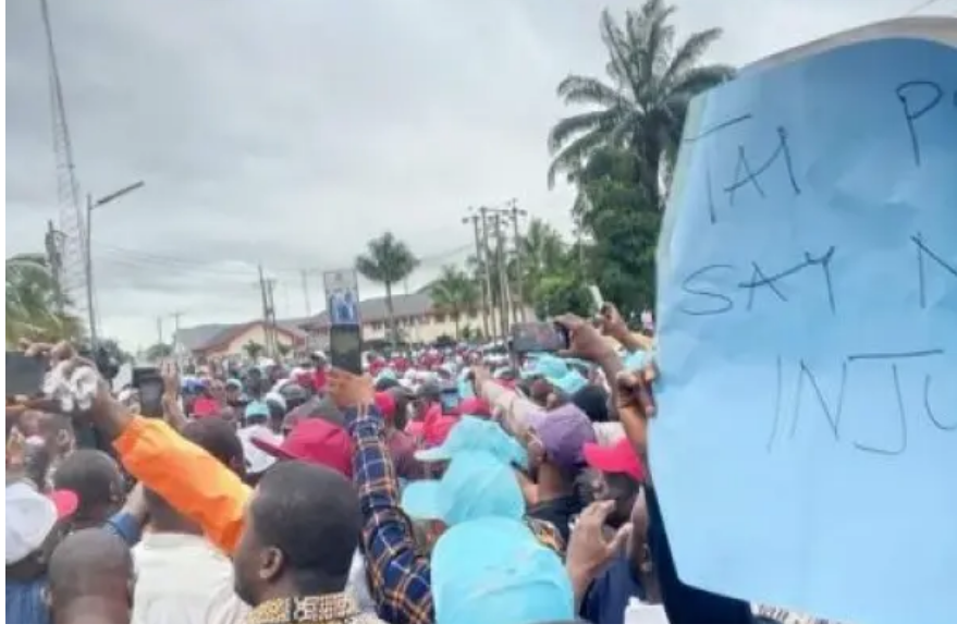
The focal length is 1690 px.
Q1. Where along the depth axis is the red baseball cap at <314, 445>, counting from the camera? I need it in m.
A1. roughly 3.73 meters

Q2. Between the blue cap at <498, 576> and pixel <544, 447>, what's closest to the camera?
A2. the blue cap at <498, 576>

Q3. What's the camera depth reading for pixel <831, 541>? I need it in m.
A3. roughly 2.25 meters

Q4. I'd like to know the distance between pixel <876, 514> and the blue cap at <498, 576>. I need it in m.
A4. roughly 0.60 meters

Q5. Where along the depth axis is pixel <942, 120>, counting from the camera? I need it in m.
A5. roughly 2.20 meters

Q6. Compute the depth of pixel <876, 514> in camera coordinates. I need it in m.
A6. roughly 2.23 meters

